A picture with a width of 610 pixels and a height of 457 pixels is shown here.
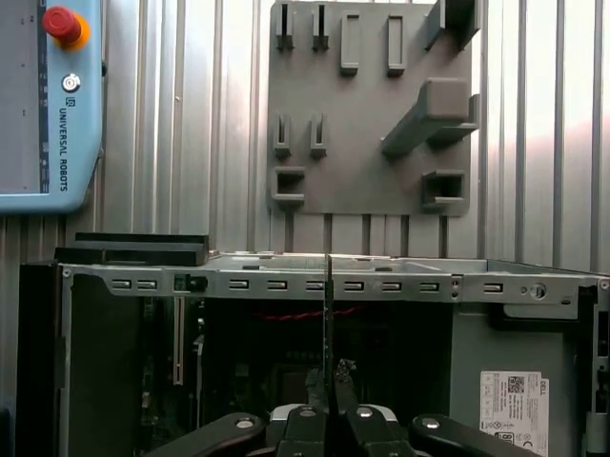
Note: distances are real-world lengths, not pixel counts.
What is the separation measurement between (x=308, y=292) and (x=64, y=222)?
307 millimetres

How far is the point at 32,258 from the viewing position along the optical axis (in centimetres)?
38.7

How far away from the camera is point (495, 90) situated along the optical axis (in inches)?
15.29

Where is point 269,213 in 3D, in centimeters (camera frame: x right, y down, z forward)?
(-3.5, -2.0, 38.7)

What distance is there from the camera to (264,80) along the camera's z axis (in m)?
0.388

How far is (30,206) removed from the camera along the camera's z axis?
0.352m

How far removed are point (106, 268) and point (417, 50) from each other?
0.350m

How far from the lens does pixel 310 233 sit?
387 millimetres

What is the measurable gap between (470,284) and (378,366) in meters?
0.188

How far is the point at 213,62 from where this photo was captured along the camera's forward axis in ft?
1.274

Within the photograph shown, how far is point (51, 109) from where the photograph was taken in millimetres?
355

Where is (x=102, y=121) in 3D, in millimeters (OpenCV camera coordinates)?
(-208, -116, 388)

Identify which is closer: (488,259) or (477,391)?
(477,391)

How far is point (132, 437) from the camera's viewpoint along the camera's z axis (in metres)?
0.352

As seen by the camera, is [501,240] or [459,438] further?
[501,240]

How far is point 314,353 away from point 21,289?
0.801ft

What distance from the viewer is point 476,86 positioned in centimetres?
38.8

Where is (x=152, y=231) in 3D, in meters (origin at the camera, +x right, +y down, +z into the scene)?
(-0.155, -0.002, 0.387)

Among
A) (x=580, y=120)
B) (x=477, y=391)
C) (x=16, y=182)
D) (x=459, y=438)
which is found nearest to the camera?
(x=459, y=438)

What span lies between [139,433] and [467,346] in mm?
323

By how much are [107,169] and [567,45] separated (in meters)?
0.495

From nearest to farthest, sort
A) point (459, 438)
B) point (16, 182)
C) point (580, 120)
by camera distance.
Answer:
point (459, 438)
point (16, 182)
point (580, 120)

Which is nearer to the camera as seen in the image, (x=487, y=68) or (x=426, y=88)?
(x=426, y=88)
